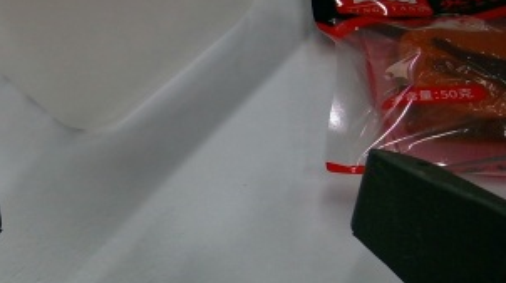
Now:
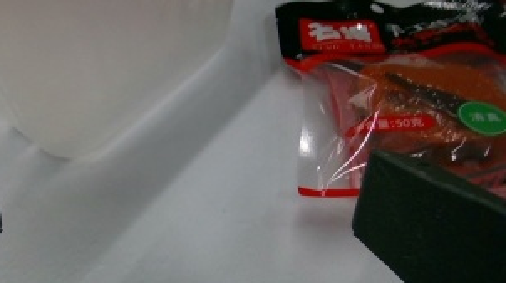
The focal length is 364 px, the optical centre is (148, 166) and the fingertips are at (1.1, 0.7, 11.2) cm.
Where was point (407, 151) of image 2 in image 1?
[451, 126]
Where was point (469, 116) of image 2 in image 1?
out of view
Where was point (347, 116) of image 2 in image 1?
[384, 86]
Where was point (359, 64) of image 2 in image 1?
[401, 29]
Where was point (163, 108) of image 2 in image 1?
[183, 77]
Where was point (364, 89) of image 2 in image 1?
[405, 57]
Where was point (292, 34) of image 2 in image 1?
out of view
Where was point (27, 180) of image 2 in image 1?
[41, 150]
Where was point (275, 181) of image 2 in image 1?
[301, 155]
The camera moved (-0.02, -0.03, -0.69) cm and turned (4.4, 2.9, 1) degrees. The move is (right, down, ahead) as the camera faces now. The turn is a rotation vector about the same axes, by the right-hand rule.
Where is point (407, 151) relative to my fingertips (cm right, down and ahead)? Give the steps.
In image 1: (451, 126)
Lens distortion: small
With the camera's turn undone = (451, 126) rotated by (-4.4, -2.9, -1) degrees = (419, 150)
Parallax in x = 419 - 407 = 12 px
Pixels from centre = 419 - 148 = 271 px
Depth = (focal length · move right - pixels from centre · move ahead) / parallax = (364 · (-0.02) - 271 · (-0.69)) / 12 = (-7.28 - (-186.99)) / 12 = 179.71 / 12 = 15.0 cm
Right of the camera = (x - centre x) · depth / focal length = (407 - 148) · 15.0 / 364 = 10.7 cm
Down from the camera = (y - centre y) · depth / focal length = (151 - 166) · 15.0 / 364 = -0.6 cm
Offset = (right, down, depth) - fingertips = (10.7, -0.6, 15.0) - (1.1, 0.7, 11.2) = (9.6, -1.3, 3.8) cm
Would closing now pinch that exact spot? no
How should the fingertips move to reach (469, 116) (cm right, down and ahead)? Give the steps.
In image 1: out of view, so can't triangulate
Depth ≈ 14.2 cm
Right of the camera ≈ 12.7 cm
Down from the camera ≈ -2.0 cm
Offset = (right, down, depth) - fingertips = (12.7, -2.0, 14.2) - (1.1, 0.7, 11.2) = (11.6, -2.7, 3.0) cm
Would closing now pinch that exact spot? no
